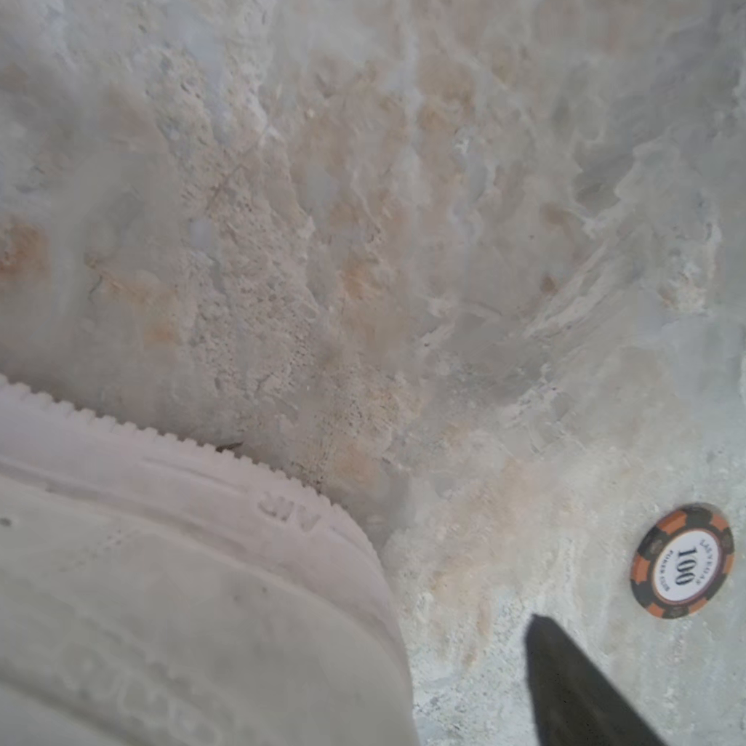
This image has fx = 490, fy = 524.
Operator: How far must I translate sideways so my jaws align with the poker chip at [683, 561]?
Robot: Right: 4.6in
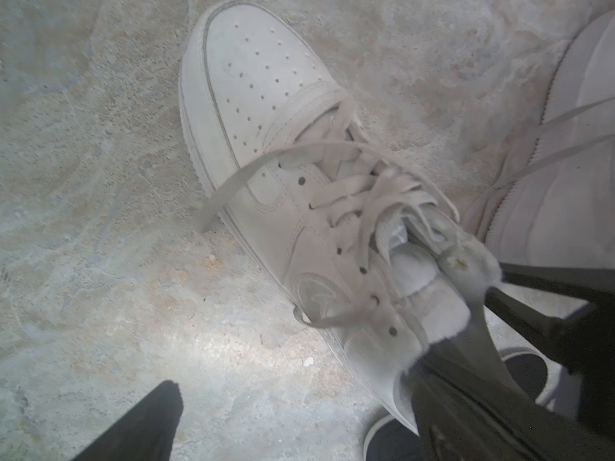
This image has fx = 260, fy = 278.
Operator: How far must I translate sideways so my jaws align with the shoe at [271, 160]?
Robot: Left: 0.6in
